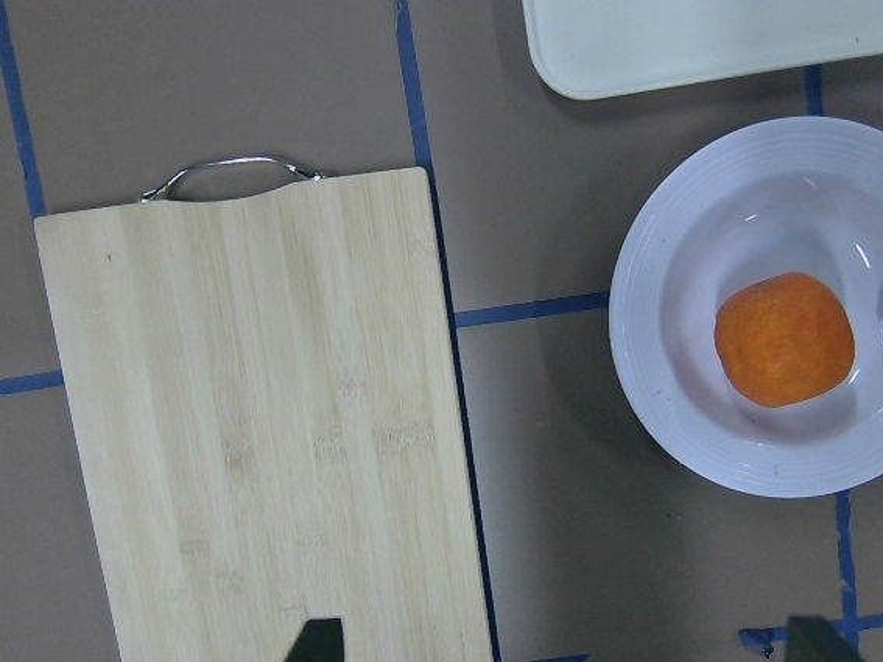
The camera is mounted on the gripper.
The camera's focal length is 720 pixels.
Query: Would shoving the white round plate at (829, 198) leftward bring it closer to the middle of the picture?
Result: yes
Query: Say someone nudges the white round plate at (829, 198) straight away from the middle of the picture. Would it slide left or right?
Result: right
